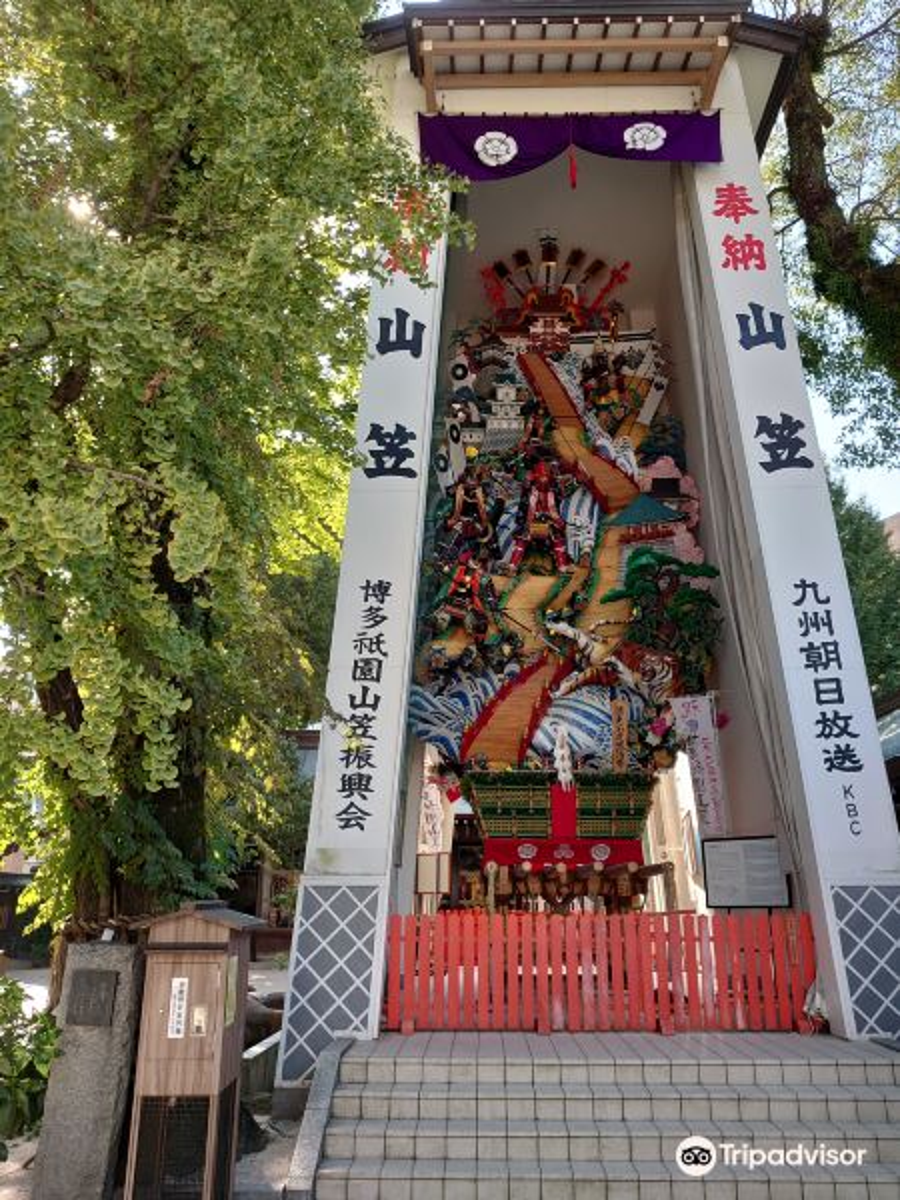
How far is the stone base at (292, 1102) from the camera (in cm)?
603.1
